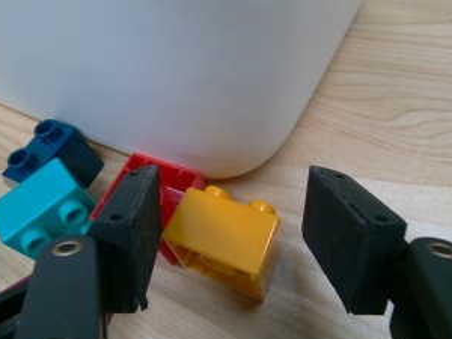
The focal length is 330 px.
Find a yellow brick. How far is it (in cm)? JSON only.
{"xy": [223, 240], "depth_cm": 9.5}
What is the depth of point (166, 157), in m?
0.122
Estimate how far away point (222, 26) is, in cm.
7.3
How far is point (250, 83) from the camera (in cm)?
9.0
